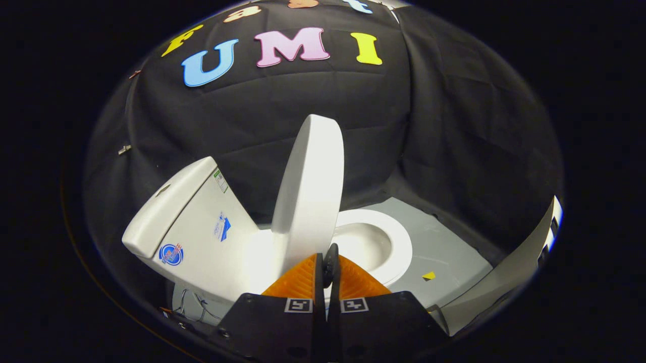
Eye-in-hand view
Query: Where in the image do you see a small yellow marker, and how far from the camera (in cm)?
Result: <429, 276>, 56.6 centimetres
Query: Find the distance between point <303, 188> and the camera.
Result: 12.3 centimetres
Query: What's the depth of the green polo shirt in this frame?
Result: Can't see any green polo shirt
Query: How far is point <217, 289> from point <397, 122>?
Result: 119.0 centimetres
